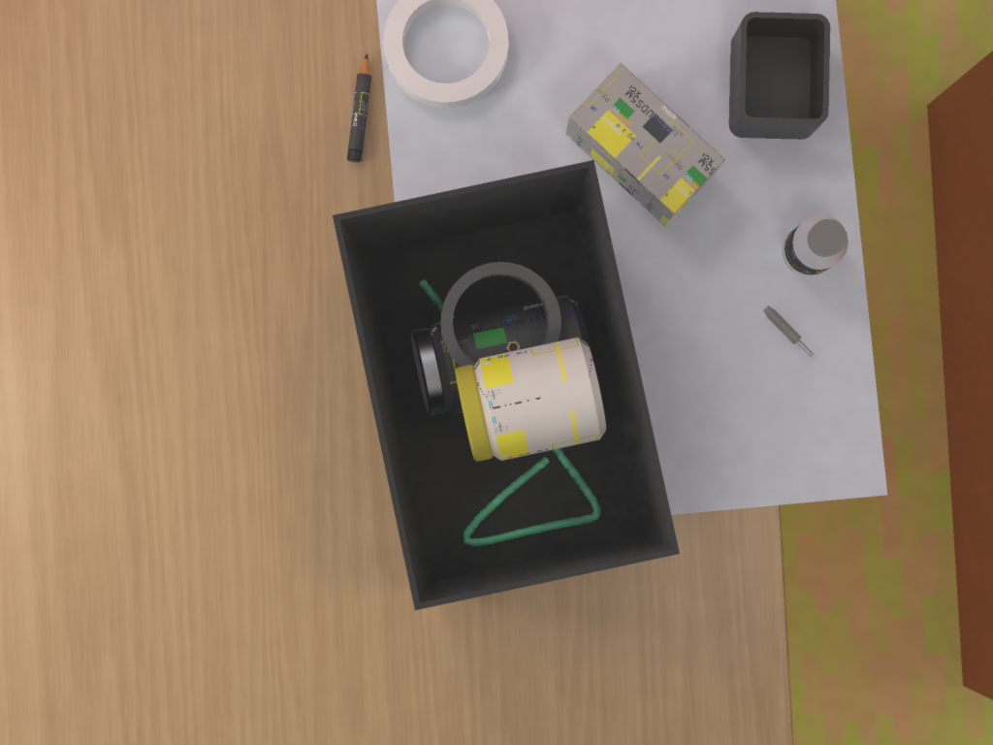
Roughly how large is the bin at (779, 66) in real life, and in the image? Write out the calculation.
Actual span ≈ 10.5 cm
Edge pixels: (778, 137), (781, 12)
Span in the image = √((781 − 778)² + (137 − 12)²) = 125 px
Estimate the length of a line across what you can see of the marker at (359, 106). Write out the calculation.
Actual span ≈ 9.7 cm
Edge pixels: (353, 161), (366, 54)
Span in the image = √((366 − 353)² + (161 − 54)²) = 108 px
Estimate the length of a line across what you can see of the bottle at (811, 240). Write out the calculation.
Actual span ≈ 4.4 cm
Edge pixels: (800, 224), (829, 267)
Span in the image = √((829 − 800)² + (267 − 224)²) = 52 px
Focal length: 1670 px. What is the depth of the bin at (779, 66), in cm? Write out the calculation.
Depth = focal length × actual span / span in the image = 1670 × 10.5 / 125 = 140.3 cm
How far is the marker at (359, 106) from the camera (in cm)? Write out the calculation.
Depth = focal length × actual span / span in the image = 1670 × 9.7 / 108 = 150.0 cm
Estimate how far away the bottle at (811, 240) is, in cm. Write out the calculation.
Depth = focal length × actual span / span in the image = 1670 × 4.4 / 52 = 141.3 cm
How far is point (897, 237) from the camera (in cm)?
221.0
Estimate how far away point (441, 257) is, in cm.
146.5
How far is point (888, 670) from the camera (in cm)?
218.0
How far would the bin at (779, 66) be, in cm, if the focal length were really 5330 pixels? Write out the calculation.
Depth = focal length × actual span / span in the image = 5330 × 10.5 / 125 = 447.7 cm
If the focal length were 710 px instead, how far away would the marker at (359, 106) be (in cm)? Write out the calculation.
Depth = focal length × actual span / span in the image = 710 × 9.7 / 108 = 63.8 cm
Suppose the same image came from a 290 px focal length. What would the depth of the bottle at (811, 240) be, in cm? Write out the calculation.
Depth = focal length × actual span / span in the image = 290 × 4.4 / 52 = 24.5 cm
